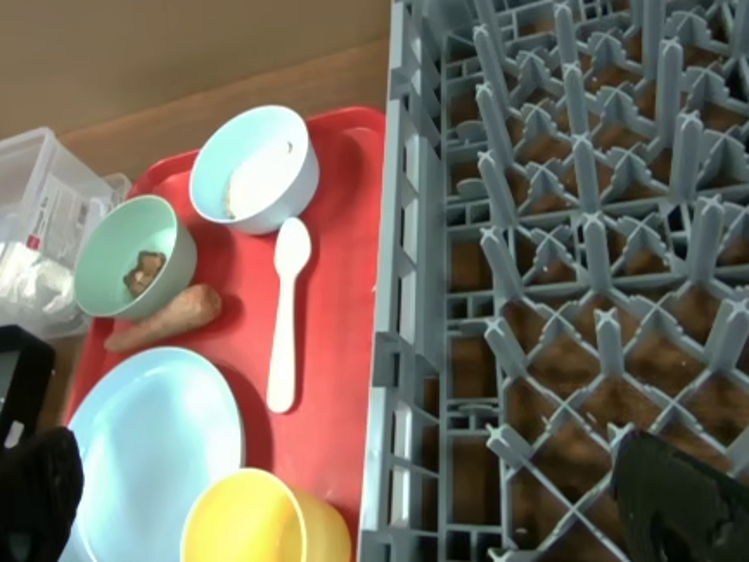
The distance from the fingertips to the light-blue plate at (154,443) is 0.395 m.
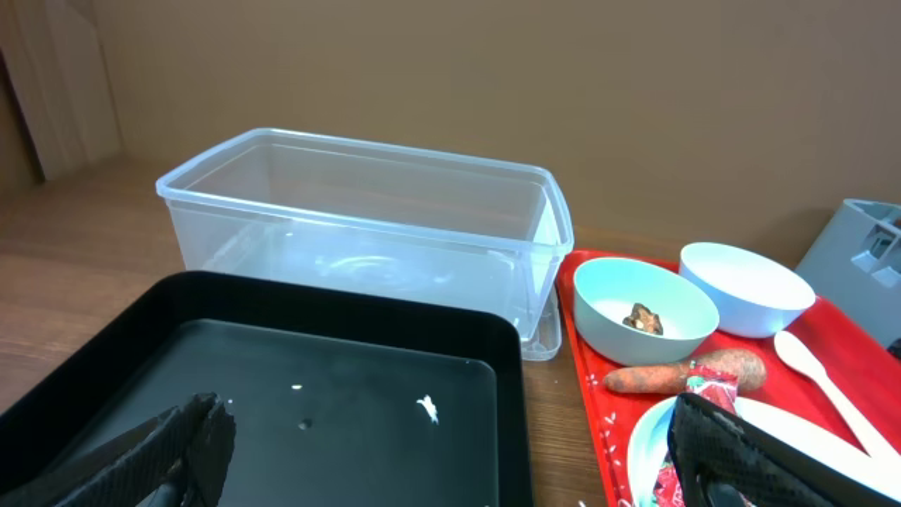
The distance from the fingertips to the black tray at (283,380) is 0.256 m.
